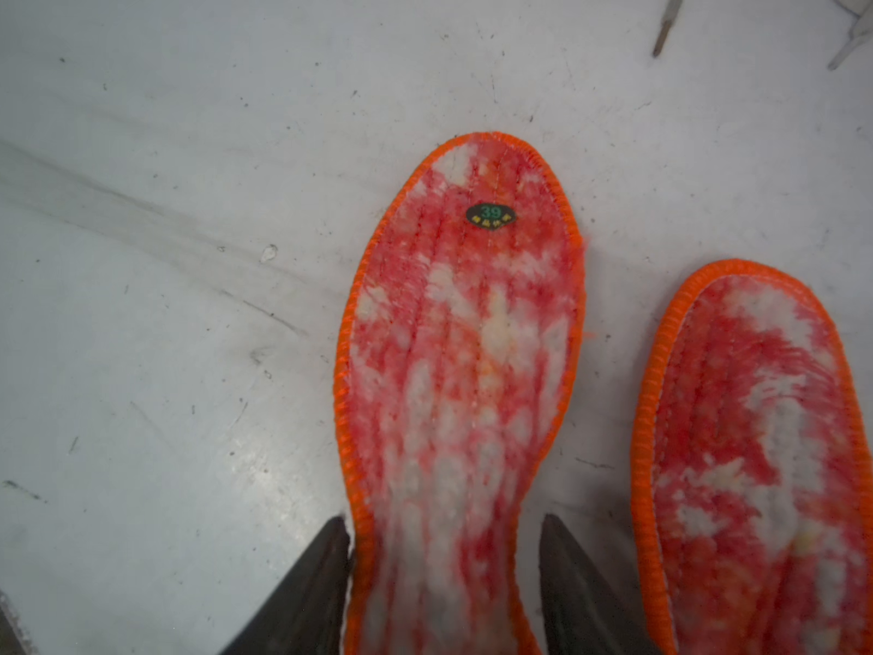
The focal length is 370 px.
the matching insole @ column 756, row 442 depth (from camera) = 4.6 in
required lateral move for the matching insole @ column 756, row 442 = right
